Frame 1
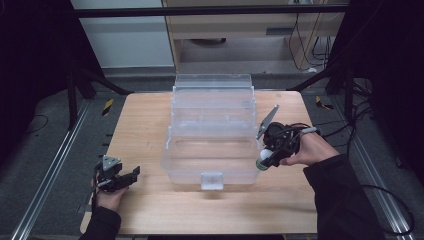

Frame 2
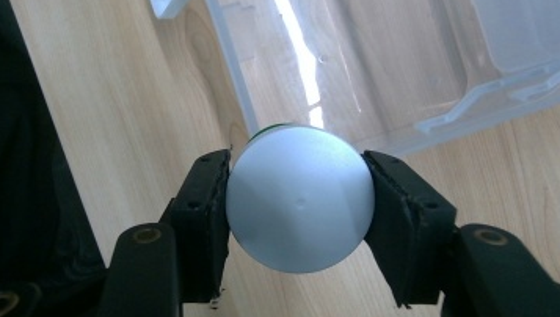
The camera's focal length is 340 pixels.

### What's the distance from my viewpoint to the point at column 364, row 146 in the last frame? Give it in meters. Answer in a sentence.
The picture puts the point at column 364, row 146 in the last frame at a depth of 0.276m.

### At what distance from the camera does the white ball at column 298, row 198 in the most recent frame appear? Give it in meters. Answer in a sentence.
The z-distance from the camera to the white ball at column 298, row 198 in the most recent frame is 0.089m.

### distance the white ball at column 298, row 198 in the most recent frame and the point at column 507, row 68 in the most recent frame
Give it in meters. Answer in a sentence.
Taking depth into account, the white ball at column 298, row 198 in the most recent frame and the point at column 507, row 68 in the most recent frame are 0.253m apart.

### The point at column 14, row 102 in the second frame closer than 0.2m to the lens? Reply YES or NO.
NO.

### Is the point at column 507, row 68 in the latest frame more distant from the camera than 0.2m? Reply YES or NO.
YES.

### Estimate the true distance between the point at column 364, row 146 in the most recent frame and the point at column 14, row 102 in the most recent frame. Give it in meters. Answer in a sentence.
The distance of the point at column 364, row 146 in the most recent frame from the point at column 14, row 102 in the most recent frame is about 0.316m.

